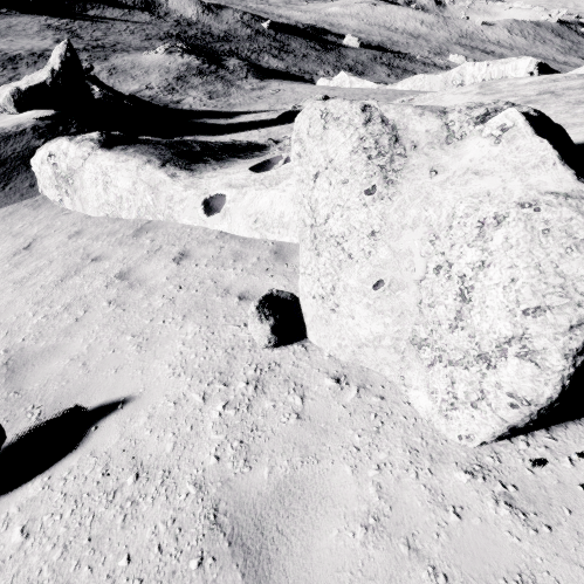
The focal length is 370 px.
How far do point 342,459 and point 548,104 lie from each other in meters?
5.83

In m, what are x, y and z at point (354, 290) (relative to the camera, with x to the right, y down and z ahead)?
(0.57, -0.02, 3.38)

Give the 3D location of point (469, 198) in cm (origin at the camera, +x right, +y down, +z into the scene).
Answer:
(131, -69, 262)

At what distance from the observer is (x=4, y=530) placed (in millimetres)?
3357

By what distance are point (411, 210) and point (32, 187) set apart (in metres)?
15.3

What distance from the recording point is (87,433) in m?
4.02

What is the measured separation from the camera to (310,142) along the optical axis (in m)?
3.43

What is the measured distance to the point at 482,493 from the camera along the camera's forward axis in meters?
2.54

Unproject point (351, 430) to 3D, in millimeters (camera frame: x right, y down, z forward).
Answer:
(508, 1131, 3194)

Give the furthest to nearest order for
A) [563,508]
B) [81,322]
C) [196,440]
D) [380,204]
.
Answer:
[81,322], [196,440], [380,204], [563,508]

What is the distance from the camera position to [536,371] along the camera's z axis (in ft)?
7.47

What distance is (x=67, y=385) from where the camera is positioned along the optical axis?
479 cm

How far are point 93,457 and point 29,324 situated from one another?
3.64 metres

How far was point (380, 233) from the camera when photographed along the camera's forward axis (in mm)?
3115

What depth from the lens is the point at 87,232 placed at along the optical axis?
32.0 feet

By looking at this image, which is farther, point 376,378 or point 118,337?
point 118,337

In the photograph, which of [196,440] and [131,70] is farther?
[131,70]

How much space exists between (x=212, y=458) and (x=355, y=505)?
128 cm

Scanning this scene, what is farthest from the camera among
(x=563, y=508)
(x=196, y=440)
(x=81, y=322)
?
(x=81, y=322)

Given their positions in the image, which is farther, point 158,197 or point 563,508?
point 158,197

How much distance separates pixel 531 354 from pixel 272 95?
123ft

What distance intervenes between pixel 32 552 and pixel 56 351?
2960mm

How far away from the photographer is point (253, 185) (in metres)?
7.94
